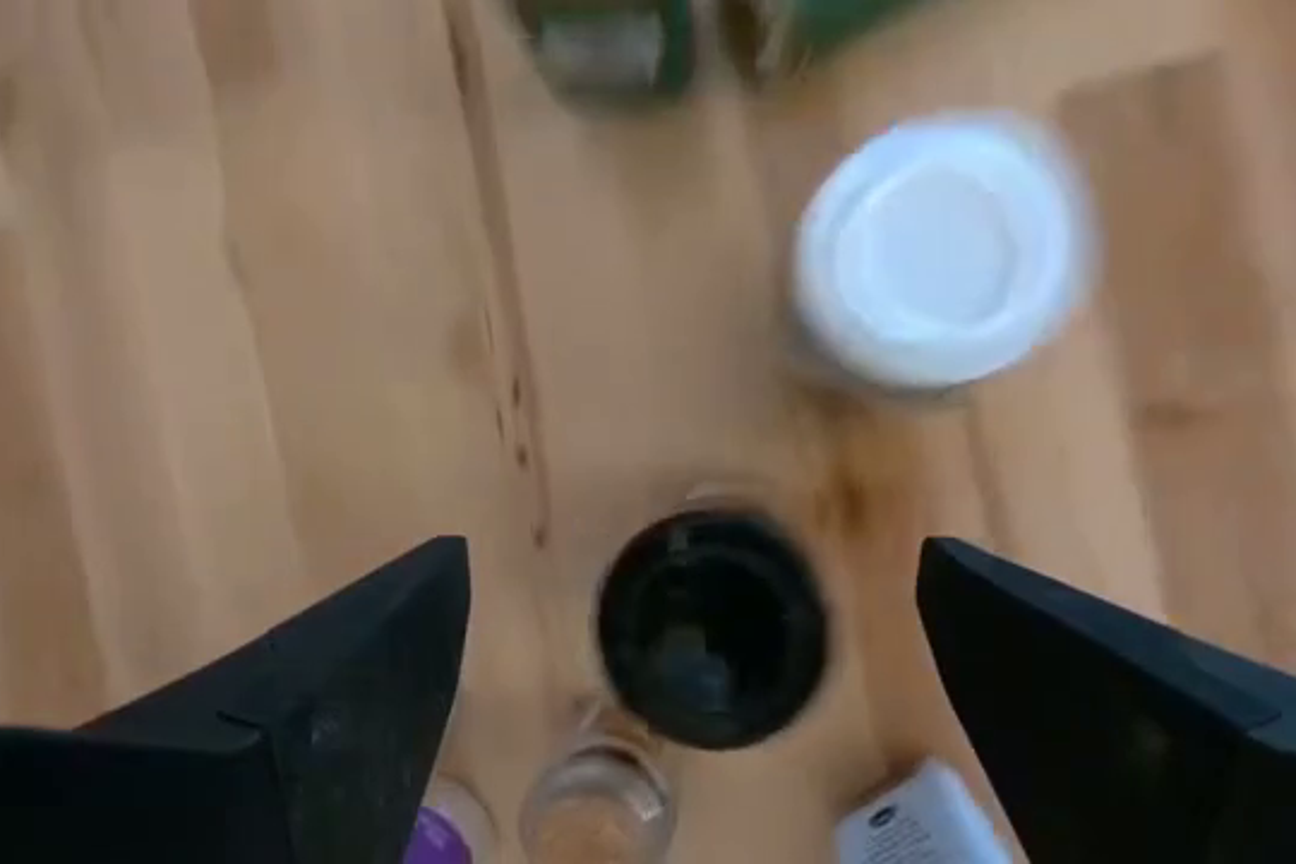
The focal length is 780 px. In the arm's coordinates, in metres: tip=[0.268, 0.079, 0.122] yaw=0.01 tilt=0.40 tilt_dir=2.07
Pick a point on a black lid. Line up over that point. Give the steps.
Black lid: at (714, 622)
Spot straight below the gripper: (716, 539)
Gap right in the image ≈ 0.000 m
Gap up in the image ≈ -0.014 m
Image right, in the arm's axes = (cos(yaw), sin(yaw)) = (cos(0.01), sin(0.01)) = (1.000, 0.010)
Image up, in the arm's axes = (-sin(yaw), cos(yaw)) = (-0.010, 1.000)
Move = gap right × image right + gap up × image up = 0.000 × (1.000, 0.010) + (-0.014) × (-0.010, 1.000) = (0.000, -0.014) m
Goal = tip + move = (0.268, 0.079) + (0.000, -0.014) = (0.268, 0.065) m
Distance to move = √(0.000² + (-0.014)²) = 0.014 m
Lined up to begin with (within 0.02 m)? 0.014 < 0.02, so yes
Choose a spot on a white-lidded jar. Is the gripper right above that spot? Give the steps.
White-lidded jar: at (942, 265)
Spot straight below the gripper: (716, 539)
Gap right in the image ≈ 0.036 m
Gap up in the image ≈ 0.047 m
Image right, in the arm's axes = (cos(yaw), sin(yaw)) = (cos(0.01), sin(0.01)) = (1.000, 0.010)
Image up, in the arm's axes = (-sin(yaw), cos(yaw)) = (-0.010, 1.000)
Move = gap right × image right + gap up × image up = 0.036 × (1.000, 0.010) + 0.047 × (-0.010, 1.000) = (0.036, 0.047) m
Goal = tip + move = (0.268, 0.079) + (0.036, 0.047) = (0.304, 0.126) m
Distance to move = √(0.036² + 0.047²) = 0.059 m
Lined up (within 0.02 m)? 0.059 ≥ 0.02, so no
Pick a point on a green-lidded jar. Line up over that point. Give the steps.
Green-lidded jar: at (613, 46)
Spot straight below the gripper: (716, 539)
Gap right in the image ≈ -0.034 m
Gap up in the image ≈ 0.122 m
Image right, in the arm's axes = (cos(yaw), sin(yaw)) = (cos(0.01), sin(0.01)) = (1.000, 0.010)
Image up, in the arm's axes = (-sin(yaw), cos(yaw)) = (-0.010, 1.000)
Move = gap right × image right + gap up × image up = -0.034 × (1.000, 0.010) + 0.122 × (-0.010, 1.000) = (-0.035, 0.122) m
Goal = tip + move = (0.268, 0.079) + (-0.035, 0.122) = (0.233, 0.201) m
Distance to move = √((-0.035)² + 0.122²) = 0.127 m
Lined up to begin with (within 0.02 m)? 0.127 ≥ 0.02, so no
